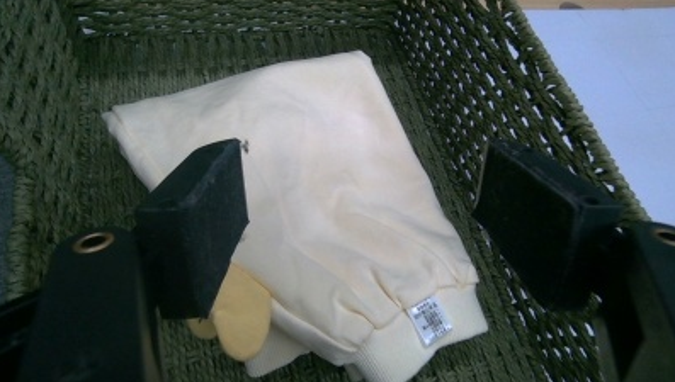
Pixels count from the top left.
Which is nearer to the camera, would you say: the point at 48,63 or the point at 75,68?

The point at 48,63

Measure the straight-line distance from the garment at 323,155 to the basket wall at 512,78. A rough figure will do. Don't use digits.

Five inches

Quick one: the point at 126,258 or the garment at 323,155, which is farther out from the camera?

The garment at 323,155

